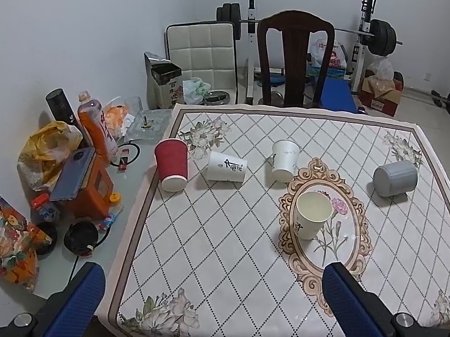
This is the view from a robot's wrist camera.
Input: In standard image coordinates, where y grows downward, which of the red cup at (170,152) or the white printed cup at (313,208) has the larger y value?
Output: the white printed cup
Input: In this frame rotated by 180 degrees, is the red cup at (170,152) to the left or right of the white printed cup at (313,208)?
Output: right
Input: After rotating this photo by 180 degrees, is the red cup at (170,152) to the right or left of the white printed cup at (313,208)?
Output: right
